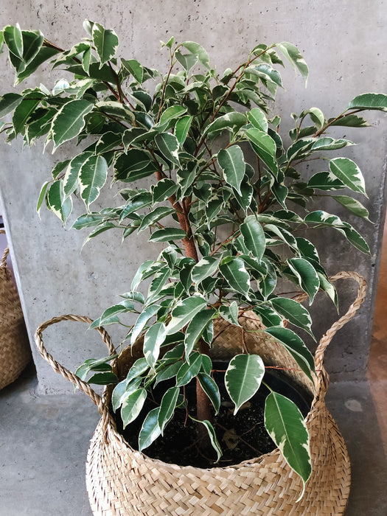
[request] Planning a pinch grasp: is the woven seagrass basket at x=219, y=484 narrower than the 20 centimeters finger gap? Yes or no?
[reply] no
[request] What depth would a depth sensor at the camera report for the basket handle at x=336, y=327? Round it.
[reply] around 77 centimeters
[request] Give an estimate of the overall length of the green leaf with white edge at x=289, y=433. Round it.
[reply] around 10 centimeters
